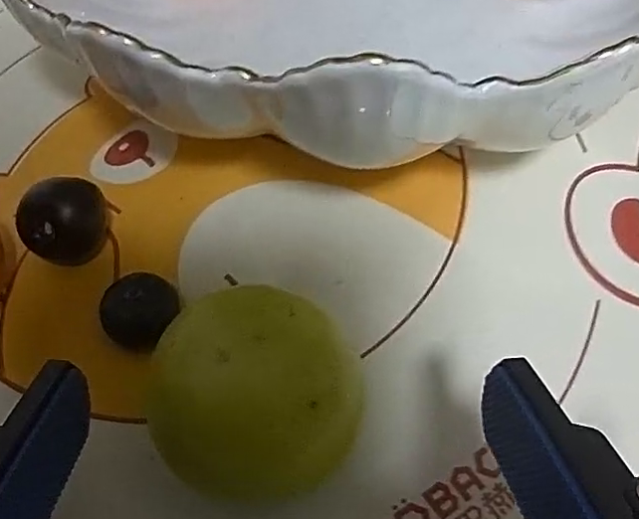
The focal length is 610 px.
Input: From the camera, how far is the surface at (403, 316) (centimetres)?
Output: 17.0cm.
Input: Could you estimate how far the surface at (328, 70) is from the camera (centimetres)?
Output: 11.8cm.
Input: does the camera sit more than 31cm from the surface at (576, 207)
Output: Nope.
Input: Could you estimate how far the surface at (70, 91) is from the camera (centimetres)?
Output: 22.2cm.
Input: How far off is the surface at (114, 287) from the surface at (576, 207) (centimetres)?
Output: 14.8cm.
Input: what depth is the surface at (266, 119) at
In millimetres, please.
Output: 147mm.
